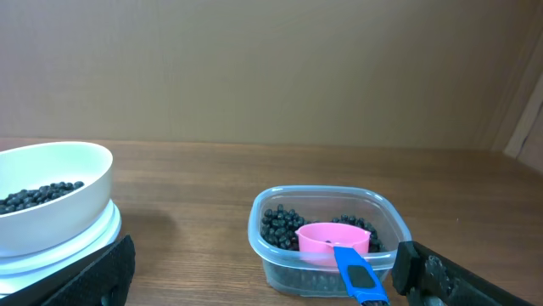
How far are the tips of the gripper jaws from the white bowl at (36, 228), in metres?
Approximately 0.270m

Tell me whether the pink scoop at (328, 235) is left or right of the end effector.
Right

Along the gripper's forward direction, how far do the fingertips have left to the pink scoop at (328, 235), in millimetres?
Approximately 181mm

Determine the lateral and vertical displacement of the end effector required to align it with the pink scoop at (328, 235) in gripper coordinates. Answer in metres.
Right 0.069m, then down 0.150m

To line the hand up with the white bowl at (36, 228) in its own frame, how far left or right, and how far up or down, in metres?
Left 0.216m, then down 0.098m

